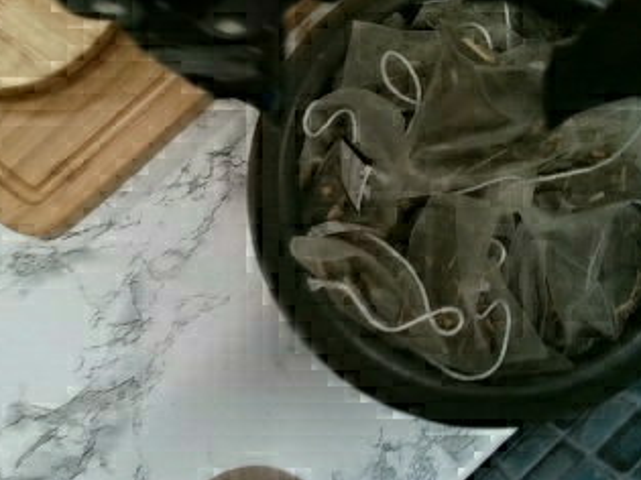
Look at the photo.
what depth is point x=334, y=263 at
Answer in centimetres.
18.7 cm
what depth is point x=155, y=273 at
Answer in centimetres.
34.5 cm
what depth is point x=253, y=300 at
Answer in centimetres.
34.4 cm
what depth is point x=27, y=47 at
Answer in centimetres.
31.1 cm
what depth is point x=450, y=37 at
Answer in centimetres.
20.2 cm
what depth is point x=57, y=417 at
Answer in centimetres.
33.9 cm
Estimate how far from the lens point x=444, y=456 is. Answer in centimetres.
33.6 cm
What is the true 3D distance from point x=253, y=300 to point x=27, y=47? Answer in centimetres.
17.4 cm
